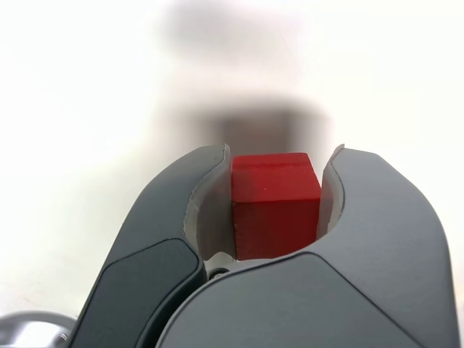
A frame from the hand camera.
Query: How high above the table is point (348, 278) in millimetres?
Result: 147
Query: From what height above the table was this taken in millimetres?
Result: 183
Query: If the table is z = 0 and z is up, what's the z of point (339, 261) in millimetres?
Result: 143
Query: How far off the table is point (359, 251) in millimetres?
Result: 141
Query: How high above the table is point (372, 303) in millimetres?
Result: 153
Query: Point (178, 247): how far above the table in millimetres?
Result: 129
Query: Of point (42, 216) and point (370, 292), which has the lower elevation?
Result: point (42, 216)
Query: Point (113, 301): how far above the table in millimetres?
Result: 142
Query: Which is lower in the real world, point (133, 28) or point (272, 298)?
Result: point (133, 28)
